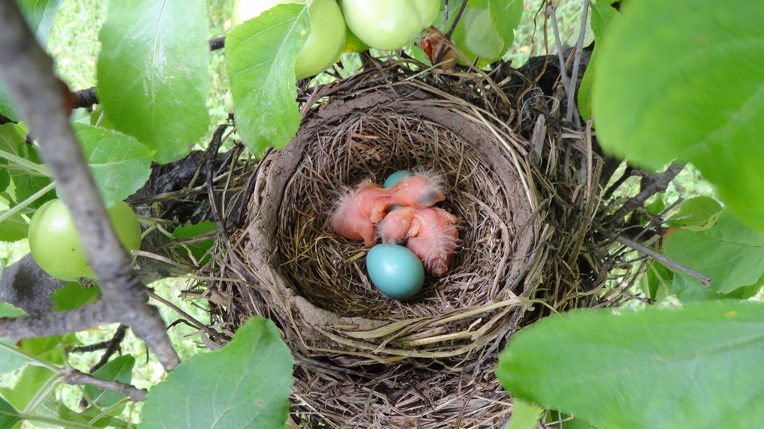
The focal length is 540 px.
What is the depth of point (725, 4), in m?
0.061
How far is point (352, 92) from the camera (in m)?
0.217
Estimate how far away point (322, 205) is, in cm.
26.9
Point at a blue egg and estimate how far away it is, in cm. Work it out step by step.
Location: (395, 270)
Opposite edges: (369, 251), (420, 288)
Apparent size = √((420 − 369)² + (288 − 251)²) = 63 px
True size ≈ 2.8 cm
Depth = focal length × true size / apparent size = 540 × 2.8 / 63 = 24.0 cm
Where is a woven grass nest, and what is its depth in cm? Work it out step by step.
Location: (457, 308)
Opposite edges: (289, 421), (552, 97)
Apparent size = √((552 − 289)² + (421 − 97)²) = 417 px
True size ≈ 15.6 cm
Depth = focal length × true size / apparent size = 540 × 15.6 / 417 = 20.2 cm
